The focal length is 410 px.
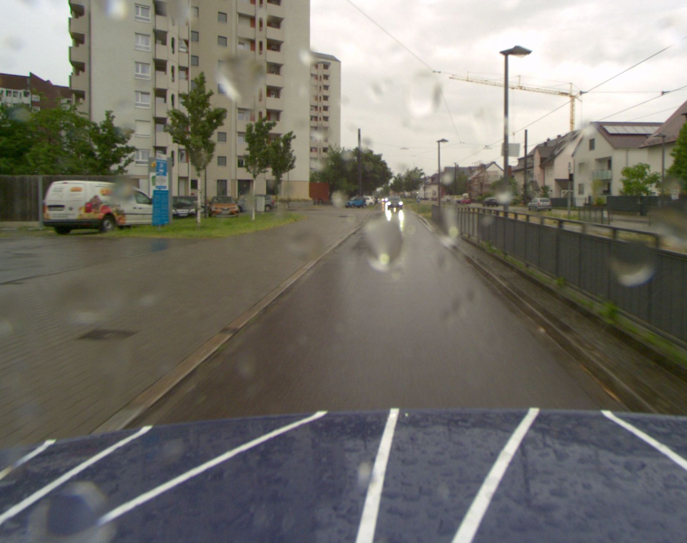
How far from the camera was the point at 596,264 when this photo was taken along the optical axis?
14.3 feet

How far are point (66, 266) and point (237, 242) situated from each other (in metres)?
5.09

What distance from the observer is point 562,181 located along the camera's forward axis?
56644 millimetres

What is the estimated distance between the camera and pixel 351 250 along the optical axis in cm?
1253

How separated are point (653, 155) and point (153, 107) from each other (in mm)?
47825

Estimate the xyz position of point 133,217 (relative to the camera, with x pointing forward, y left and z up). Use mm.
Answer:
(16543, 7705, 2166)

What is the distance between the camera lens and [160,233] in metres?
15.2

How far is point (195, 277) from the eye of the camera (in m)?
8.60

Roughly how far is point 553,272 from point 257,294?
4.69 m

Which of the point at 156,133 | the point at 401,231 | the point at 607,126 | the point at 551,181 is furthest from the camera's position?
the point at 551,181

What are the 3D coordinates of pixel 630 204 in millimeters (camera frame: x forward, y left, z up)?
(31661, -24377, 5422)

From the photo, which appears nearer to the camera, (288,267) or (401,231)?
(288,267)

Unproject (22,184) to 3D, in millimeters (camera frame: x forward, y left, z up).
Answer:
(20463, 14390, 4109)

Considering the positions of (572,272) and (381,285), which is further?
(381,285)

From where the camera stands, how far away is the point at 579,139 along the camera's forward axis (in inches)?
2218

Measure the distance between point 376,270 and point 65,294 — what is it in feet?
17.9

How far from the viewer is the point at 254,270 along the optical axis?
9.40 metres

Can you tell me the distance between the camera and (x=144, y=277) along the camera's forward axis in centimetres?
862

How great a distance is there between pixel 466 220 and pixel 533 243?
6437mm

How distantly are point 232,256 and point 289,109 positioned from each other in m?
41.4

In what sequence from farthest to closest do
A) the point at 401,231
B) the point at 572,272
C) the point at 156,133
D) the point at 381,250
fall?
the point at 156,133
the point at 401,231
the point at 381,250
the point at 572,272

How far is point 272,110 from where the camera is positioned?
4610 cm
